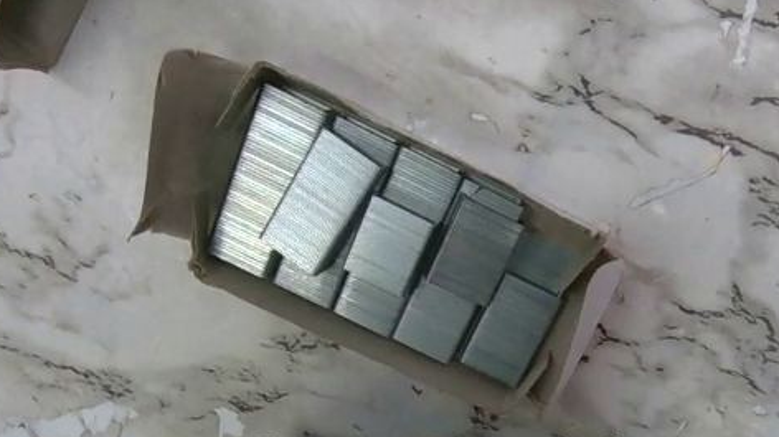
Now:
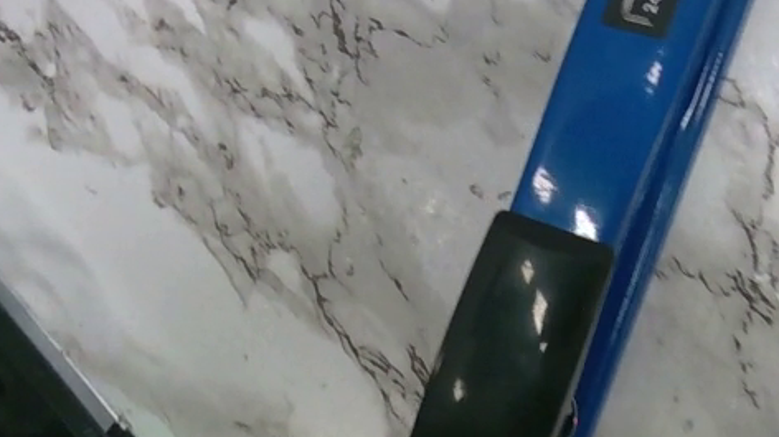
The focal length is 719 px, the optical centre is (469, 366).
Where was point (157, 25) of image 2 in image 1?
out of view
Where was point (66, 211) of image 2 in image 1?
out of view
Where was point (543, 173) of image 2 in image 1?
out of view
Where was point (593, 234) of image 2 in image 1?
out of view
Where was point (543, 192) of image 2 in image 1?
out of view
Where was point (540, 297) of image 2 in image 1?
out of view
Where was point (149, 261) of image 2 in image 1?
out of view
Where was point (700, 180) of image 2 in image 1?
out of view
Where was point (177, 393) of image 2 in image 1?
out of view
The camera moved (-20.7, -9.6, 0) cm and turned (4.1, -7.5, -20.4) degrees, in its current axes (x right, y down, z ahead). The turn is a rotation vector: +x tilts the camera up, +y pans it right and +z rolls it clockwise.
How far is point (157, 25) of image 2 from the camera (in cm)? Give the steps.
Same point in image 1: out of view, so can't triangulate
Depth by eye ≈ 21.6 cm
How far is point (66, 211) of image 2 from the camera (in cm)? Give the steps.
Same point in image 1: out of view, so can't triangulate
Depth by eye ≈ 24.1 cm
